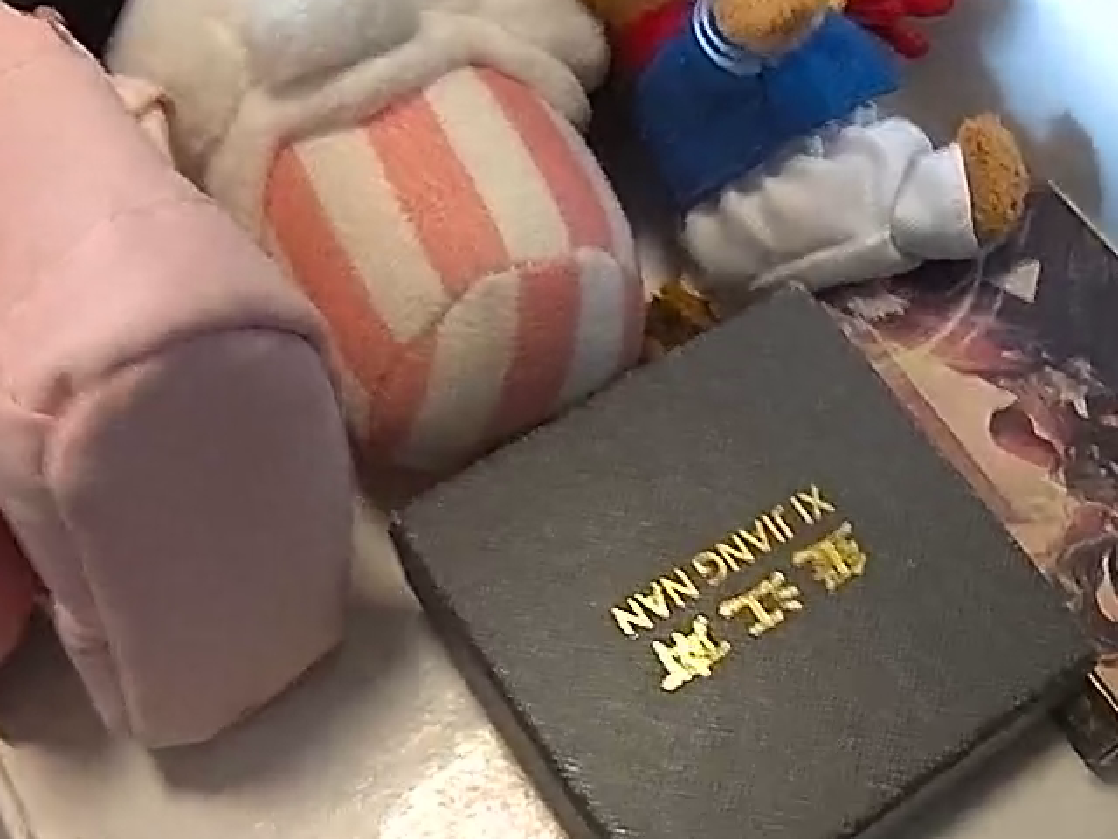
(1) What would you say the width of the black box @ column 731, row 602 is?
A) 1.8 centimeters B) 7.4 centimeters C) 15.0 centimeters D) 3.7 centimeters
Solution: B
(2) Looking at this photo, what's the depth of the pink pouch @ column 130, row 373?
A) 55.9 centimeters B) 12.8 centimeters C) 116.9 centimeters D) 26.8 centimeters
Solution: B
